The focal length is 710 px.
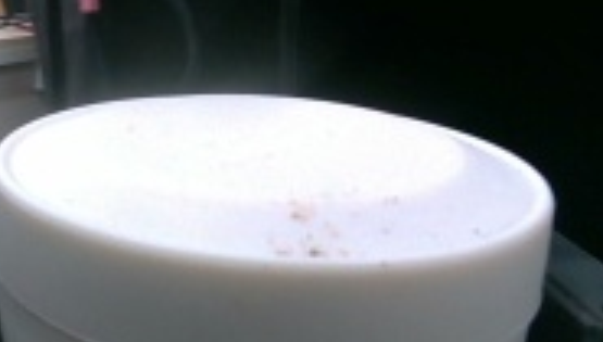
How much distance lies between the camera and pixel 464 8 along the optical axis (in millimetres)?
1234

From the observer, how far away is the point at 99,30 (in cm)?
160.6

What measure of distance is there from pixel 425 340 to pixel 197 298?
20mm

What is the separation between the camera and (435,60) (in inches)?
50.73

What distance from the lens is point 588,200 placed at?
1.149 m

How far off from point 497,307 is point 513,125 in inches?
46.69

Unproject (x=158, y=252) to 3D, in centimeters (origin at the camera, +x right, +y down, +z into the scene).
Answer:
(-1.2, 0.7, 5.7)

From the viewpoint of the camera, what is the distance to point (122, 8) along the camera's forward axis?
1.606 metres

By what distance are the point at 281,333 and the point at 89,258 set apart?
0.057 feet

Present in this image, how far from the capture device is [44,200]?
0.061m

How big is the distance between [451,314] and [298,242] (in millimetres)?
15

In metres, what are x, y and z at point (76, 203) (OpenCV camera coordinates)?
(-0.020, 0.003, 0.062)

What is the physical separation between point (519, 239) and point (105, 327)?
0.038m

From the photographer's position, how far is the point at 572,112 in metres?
1.147

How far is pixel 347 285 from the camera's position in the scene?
0.189 ft

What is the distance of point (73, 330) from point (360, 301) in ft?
0.083

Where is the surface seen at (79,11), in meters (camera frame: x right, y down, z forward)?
(-0.503, -0.366, 1.568)

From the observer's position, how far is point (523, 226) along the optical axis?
69 mm
